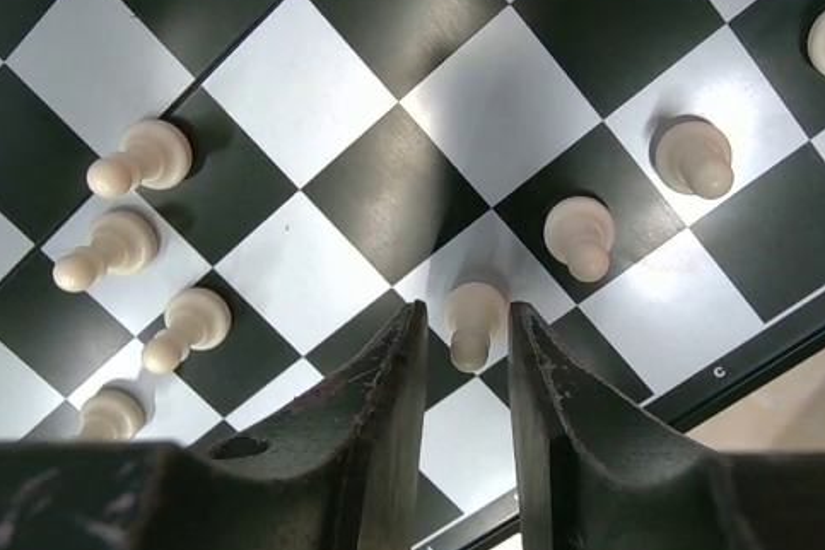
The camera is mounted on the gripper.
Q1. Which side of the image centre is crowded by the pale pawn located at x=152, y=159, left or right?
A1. left

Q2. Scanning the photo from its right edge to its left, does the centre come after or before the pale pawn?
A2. before

